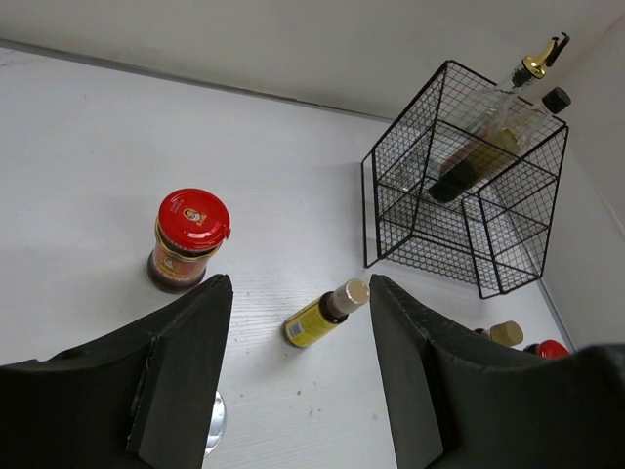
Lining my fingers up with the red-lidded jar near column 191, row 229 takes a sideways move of 105 mm to the left.
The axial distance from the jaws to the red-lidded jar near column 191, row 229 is 144 mm.
